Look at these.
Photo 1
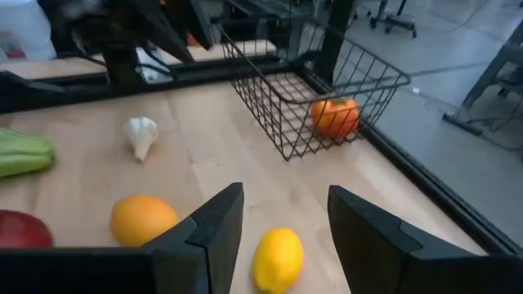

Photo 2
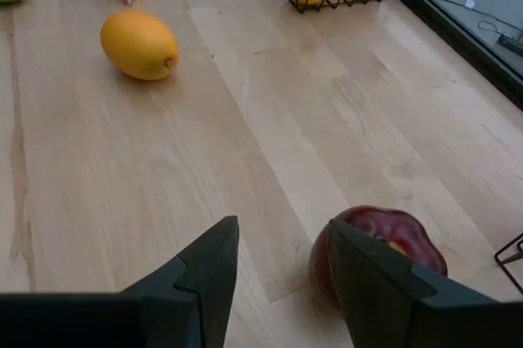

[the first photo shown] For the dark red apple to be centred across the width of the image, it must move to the right.
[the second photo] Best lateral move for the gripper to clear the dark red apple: left.
